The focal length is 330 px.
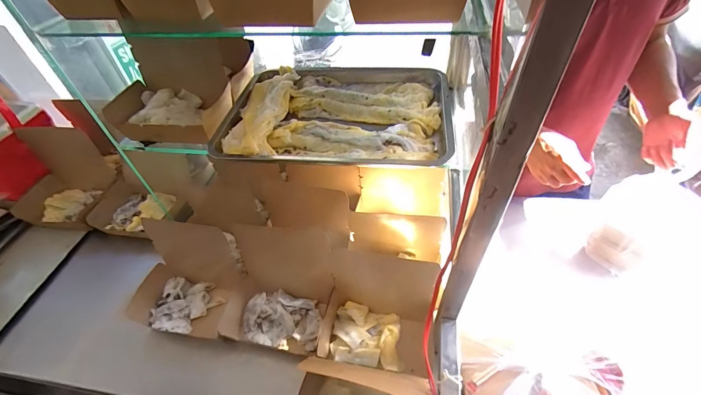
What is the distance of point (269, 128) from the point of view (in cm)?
54.4

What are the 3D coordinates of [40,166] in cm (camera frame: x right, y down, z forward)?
(-77.8, -7.9, 83.6)

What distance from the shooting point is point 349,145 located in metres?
0.527

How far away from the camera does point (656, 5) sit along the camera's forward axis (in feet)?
1.961

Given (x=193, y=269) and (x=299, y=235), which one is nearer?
(x=299, y=235)

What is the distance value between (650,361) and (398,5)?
0.740 meters

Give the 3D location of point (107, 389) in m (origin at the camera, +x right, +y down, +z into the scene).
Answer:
(-0.427, 0.338, 0.586)

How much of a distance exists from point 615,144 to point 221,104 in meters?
2.527

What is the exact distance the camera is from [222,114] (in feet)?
1.930

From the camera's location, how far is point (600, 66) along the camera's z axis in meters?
0.640

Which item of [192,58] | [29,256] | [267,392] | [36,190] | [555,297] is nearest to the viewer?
[267,392]

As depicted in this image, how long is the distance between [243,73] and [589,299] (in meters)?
0.816

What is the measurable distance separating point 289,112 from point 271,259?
0.276 metres

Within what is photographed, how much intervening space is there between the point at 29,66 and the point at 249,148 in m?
0.972

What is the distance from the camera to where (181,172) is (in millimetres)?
811

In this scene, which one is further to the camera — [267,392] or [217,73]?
[217,73]

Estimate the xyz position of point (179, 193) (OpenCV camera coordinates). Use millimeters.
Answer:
(-423, -10, 825)

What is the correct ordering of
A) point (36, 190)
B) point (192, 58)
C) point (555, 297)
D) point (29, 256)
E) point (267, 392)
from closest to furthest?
point (267, 392)
point (192, 58)
point (555, 297)
point (29, 256)
point (36, 190)

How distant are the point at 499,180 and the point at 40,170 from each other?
3.511 ft

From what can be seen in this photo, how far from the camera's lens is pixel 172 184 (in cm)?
82.8

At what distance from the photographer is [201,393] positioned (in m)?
0.578

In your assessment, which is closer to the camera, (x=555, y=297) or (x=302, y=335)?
(x=302, y=335)

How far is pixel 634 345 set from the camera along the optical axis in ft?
2.023
